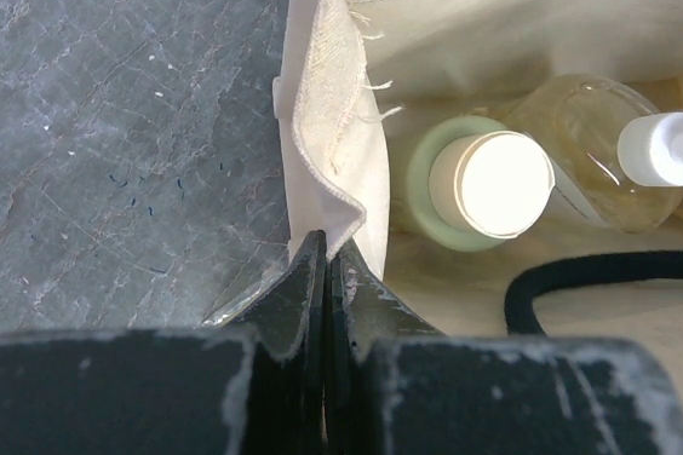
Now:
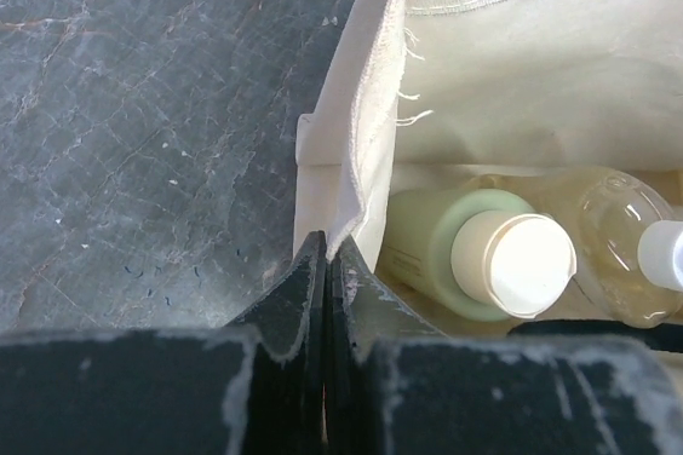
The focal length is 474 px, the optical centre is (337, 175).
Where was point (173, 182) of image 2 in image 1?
[159, 94]
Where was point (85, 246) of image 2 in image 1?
[72, 153]
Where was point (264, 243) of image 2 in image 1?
[247, 159]
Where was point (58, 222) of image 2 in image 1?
[46, 128]
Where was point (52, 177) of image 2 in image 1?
[41, 84]
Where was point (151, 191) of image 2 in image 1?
[137, 102]
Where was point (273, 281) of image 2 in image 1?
[255, 197]
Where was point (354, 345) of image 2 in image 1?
on the gripper
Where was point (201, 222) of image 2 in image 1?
[185, 134]
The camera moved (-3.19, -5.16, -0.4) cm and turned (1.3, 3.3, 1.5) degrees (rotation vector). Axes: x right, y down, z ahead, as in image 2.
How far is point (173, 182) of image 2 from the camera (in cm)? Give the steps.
Match in image 1: (159, 94)
Lens distortion: small
Without the rotation = (159, 94) rotated by (-1.3, -3.3, -1.5) degrees = (126, 108)
Parallax in y = 108 − 182 = -74 px
Pixels from centre = 108 − 175 = -67 px
Depth = (focal length × move down − pixels from centre × move ahead) / parallax = (474 × (-5.16) − (-67) × (-0.4)) / (-74) = (-2445.84 − 26.8) / (-74) = -2472.64 / (-74) = 33.4 cm
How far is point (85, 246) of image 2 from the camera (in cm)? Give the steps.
Match in image 1: (72, 153)
Lens distortion: small
Without the rotation = (72, 153) rotated by (-1.3, -3.3, -1.5) degrees = (35, 171)
Parallax in y = 171 − 246 = -75 px
Pixels from centre = 171 − 175 = -4 px
Depth = (focal length × move down − pixels from centre × move ahead) / parallax = (474 × (-5.16) − (-4) × (-0.4)) / (-75) = (-2445.84 − 1.6) / (-75) = -2447.44 / (-75) = 32.6 cm
